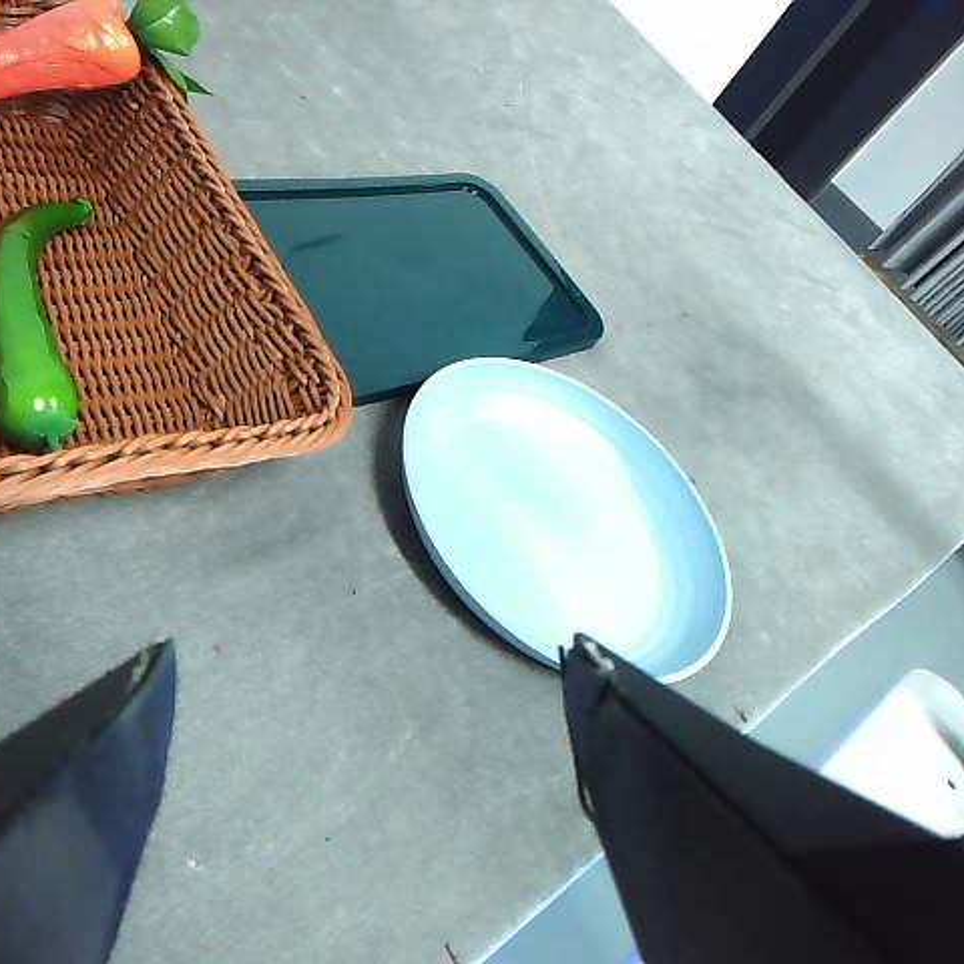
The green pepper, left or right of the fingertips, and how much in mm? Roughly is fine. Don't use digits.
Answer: Left one hundred thirty-three millimetres
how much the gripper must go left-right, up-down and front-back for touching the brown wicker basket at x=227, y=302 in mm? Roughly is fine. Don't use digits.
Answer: Left sixty-six millimetres, up four millimetres, forward three hundred one millimetres
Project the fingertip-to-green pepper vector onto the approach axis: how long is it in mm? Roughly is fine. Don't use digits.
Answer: Two hundred thirty-one millimetres
